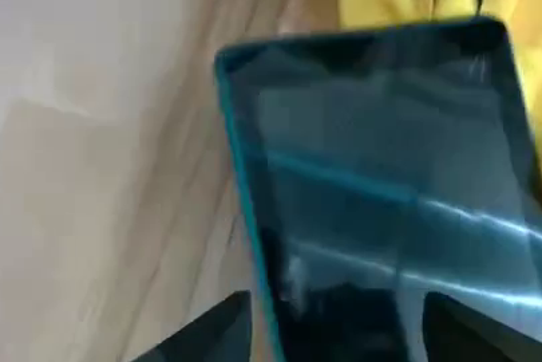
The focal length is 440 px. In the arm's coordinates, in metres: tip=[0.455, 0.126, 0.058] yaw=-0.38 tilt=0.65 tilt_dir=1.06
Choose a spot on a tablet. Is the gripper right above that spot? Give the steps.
Tablet: pixel (403, 201)
Spot straight below the gripper: (344, 320)
Gap right in the image ≈ 0.018 m
Gap up in the image ≈ 0.034 m
Image right, in the arm's axes = (cos(yaw), sin(yaw)) = (cos(-0.38), sin(-0.38)) = (0.929, -0.371)
Image up, in the arm's axes = (-sin(yaw), cos(yaw)) = (0.371, 0.929)
Move = gap right × image right + gap up × image up = 0.018 × (0.929, -0.371) + 0.034 × (0.371, 0.929) = (0.029, 0.025) m
Target = tip + move = (0.455, 0.126) + (0.029, 0.025) = (0.484, 0.151) m
Length of the move = √(0.029² + 0.025²) = 0.038 m
Lined up (within 0.02 m)? 0.038 ≥ 0.02, so no
